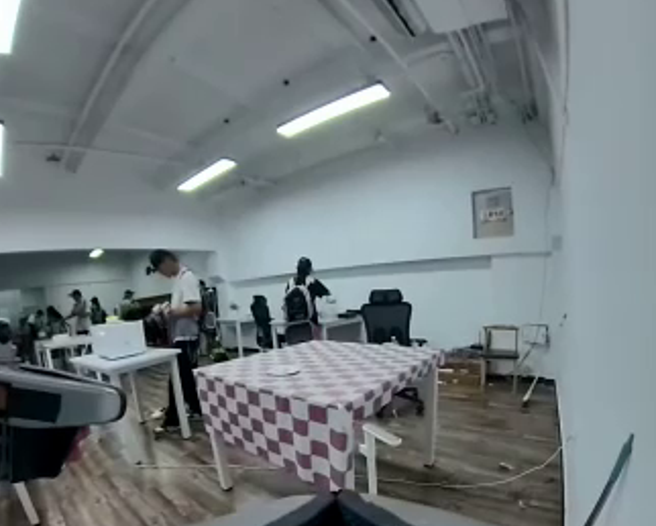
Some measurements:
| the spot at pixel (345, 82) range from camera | 3.18 m |
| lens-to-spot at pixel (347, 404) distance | 0.90 m |
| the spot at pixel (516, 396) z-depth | 2.53 m |
